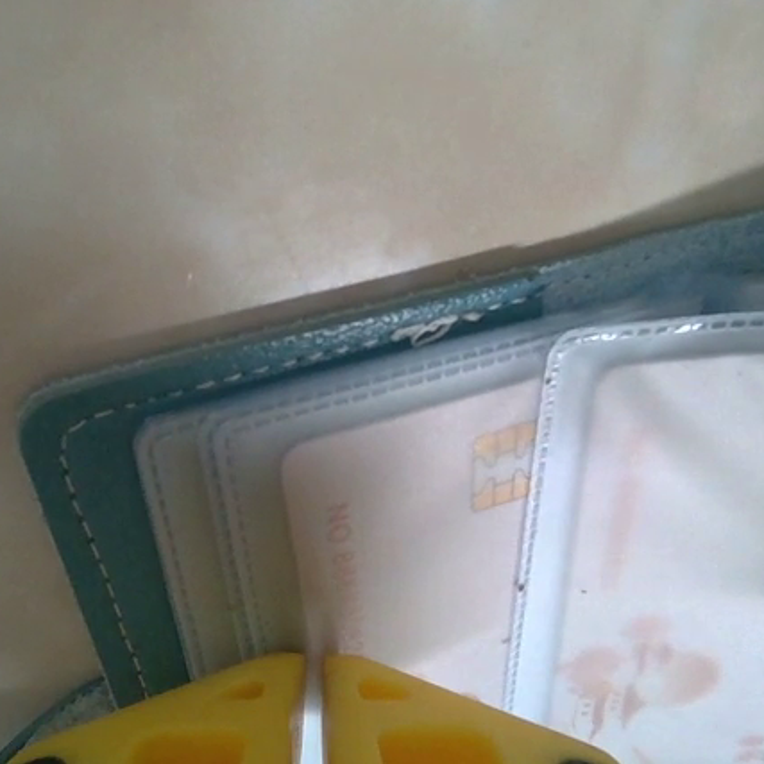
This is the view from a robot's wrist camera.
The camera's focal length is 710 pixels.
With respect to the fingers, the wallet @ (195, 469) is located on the left.
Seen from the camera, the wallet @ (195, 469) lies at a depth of 7 cm.
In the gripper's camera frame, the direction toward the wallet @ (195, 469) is up.
